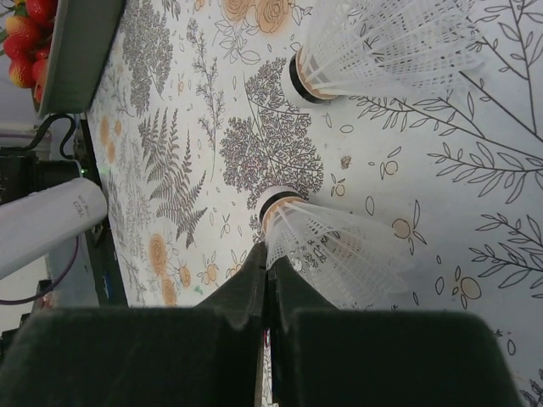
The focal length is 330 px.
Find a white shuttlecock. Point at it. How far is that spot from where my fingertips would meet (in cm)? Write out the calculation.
Where the fingertips would meet: at (268, 250), depth ≈ 14.9 cm
White shuttlecock: at (394, 48), depth ≈ 14.0 cm
Ahead = object depth − fingertip depth = 14.0 − 14.9 = -0.9 cm
Right of the fingertips ≈ 5.4 cm
Down from the fingertips ≈ -8.6 cm
Distance = √(ahead² + right² + down²) = √((-0.9)² + 5.4² + (-8.6)²) = 10.2 cm
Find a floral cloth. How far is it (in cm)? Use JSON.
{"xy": [197, 131], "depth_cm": 26.2}
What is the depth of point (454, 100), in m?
0.124
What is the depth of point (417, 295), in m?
0.137
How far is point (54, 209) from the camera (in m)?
0.369
